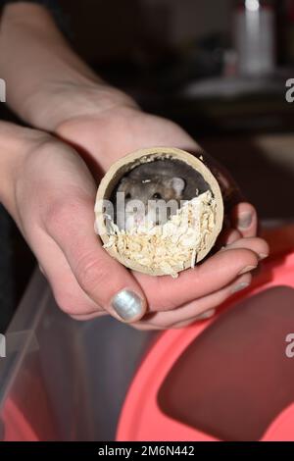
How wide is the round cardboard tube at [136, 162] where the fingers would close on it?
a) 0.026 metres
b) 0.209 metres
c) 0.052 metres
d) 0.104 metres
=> c)
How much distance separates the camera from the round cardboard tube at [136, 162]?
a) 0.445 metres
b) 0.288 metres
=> a)
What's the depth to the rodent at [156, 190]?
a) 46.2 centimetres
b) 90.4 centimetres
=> a)
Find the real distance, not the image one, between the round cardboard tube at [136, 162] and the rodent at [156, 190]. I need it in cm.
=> 2.2 centimetres.
